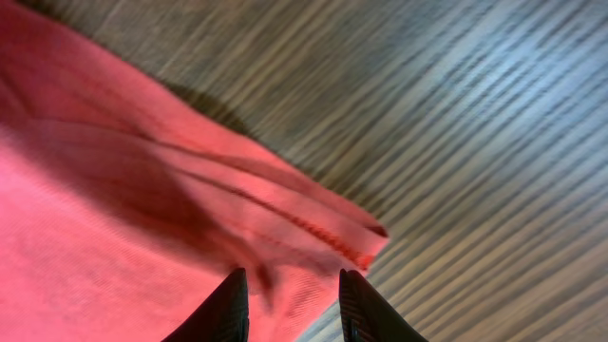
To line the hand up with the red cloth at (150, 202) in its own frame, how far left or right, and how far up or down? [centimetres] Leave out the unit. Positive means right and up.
[-4.7, 2.1]
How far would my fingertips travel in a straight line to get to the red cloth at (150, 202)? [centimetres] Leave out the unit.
5.3
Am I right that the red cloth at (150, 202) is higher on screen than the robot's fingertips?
yes
